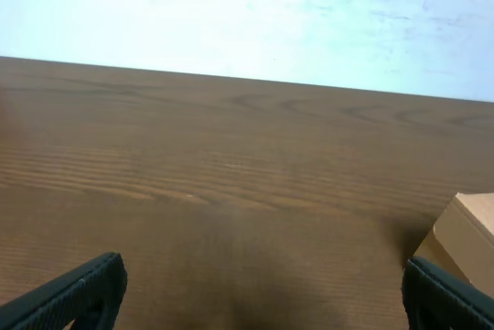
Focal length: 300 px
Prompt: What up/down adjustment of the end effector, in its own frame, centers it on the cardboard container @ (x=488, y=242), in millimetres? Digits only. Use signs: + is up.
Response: -54

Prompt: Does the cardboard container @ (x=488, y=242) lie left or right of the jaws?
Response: right

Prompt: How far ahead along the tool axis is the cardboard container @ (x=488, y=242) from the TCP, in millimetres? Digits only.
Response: 76

